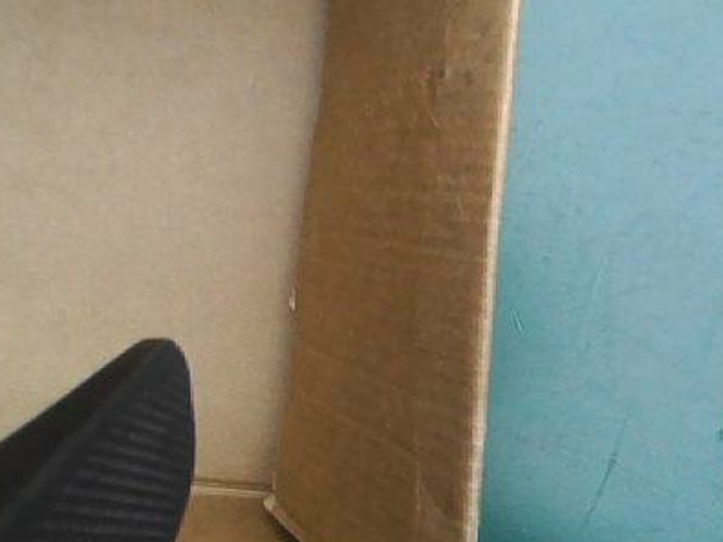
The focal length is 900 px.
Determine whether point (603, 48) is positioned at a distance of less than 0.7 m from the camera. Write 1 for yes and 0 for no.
1
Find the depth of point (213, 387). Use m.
0.298 m.
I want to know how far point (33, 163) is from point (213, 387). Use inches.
Roughly 3.6 in in a straight line.
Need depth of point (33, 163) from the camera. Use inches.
Point (33, 163) sits about 11.7 in away.
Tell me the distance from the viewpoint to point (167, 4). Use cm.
It's 29.5 cm away.
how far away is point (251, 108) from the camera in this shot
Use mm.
Somewhere near 297 mm.
